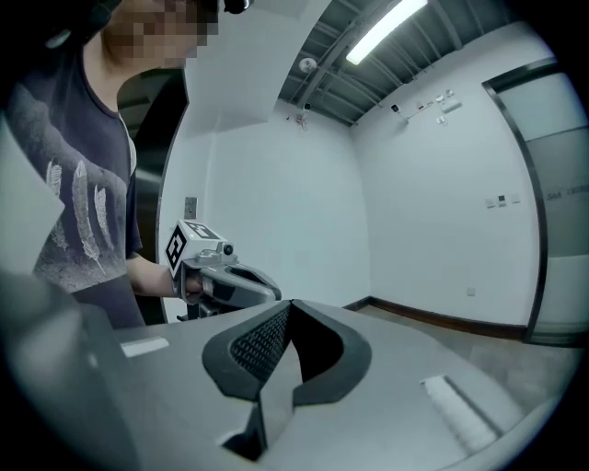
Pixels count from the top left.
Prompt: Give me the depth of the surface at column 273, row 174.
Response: That's 1593 mm.

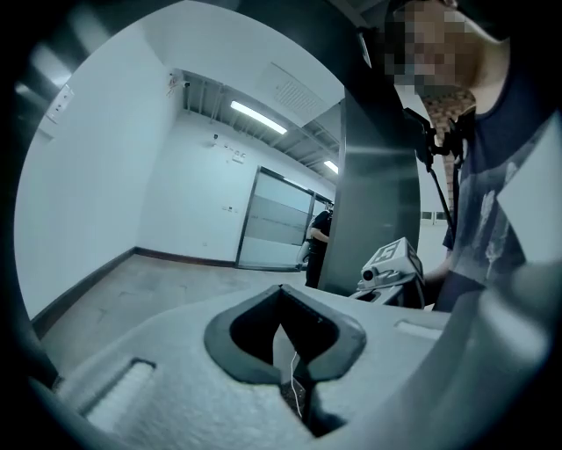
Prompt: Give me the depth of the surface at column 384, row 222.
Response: That's 574 mm.

